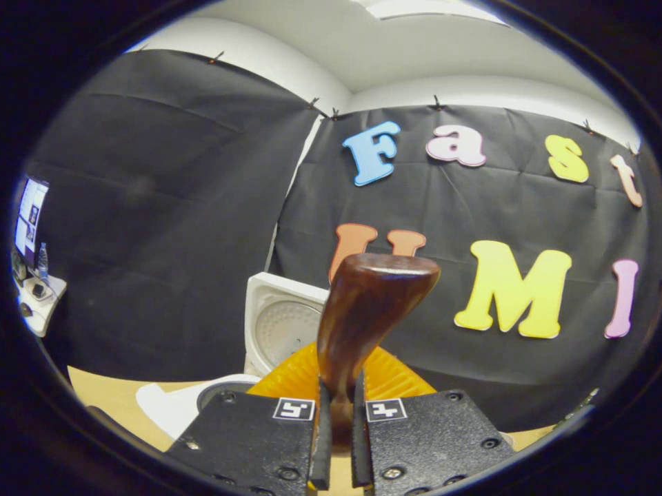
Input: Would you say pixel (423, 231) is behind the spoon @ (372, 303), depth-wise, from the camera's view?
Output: yes
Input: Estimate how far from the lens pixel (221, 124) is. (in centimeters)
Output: Pixel (221, 124) sits about 78.3 cm away.
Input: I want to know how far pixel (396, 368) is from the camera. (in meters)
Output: Roughly 0.099 m.
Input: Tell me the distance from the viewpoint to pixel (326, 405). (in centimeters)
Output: 7.2 cm, roughly.
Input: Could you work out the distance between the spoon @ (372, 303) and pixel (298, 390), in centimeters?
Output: It comes to 6.5 cm.
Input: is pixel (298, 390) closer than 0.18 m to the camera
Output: yes
